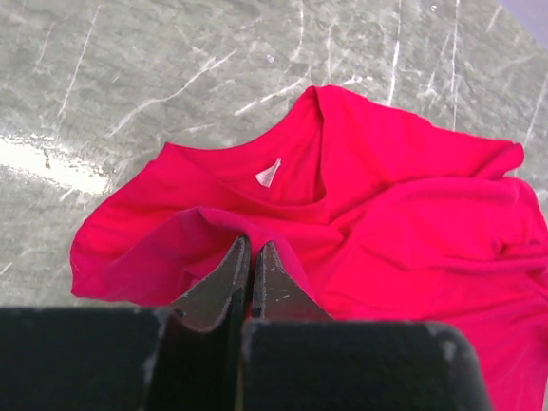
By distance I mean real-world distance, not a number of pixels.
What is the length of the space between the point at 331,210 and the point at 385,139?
108mm

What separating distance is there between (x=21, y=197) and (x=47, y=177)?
0.02m

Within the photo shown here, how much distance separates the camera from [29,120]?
9.63 inches

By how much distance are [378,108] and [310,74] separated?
85 millimetres

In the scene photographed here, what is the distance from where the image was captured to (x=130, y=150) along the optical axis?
0.27 metres

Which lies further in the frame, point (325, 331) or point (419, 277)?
point (419, 277)

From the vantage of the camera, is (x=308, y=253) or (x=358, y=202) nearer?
(x=308, y=253)

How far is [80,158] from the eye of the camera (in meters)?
0.26

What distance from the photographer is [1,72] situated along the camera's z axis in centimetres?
23.9

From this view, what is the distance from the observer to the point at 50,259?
246 millimetres

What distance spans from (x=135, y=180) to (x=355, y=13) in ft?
0.96

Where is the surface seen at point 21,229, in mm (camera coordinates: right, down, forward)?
(-165, 16, 239)

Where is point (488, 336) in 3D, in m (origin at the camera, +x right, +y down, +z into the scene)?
(0.264, 0.161, 0.454)

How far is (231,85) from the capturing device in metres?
0.32

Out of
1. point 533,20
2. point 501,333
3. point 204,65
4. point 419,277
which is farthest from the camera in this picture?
point 533,20

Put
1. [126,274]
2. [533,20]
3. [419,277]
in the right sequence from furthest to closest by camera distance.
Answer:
[533,20], [419,277], [126,274]

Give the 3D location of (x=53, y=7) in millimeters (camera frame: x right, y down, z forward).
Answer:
(-154, -139, 255)

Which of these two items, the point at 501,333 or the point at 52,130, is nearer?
the point at 52,130

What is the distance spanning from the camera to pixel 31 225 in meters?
0.24

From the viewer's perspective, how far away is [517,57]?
53.6cm

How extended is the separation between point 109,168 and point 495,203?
433mm

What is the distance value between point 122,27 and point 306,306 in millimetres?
277

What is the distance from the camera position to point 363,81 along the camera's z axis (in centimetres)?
38.8
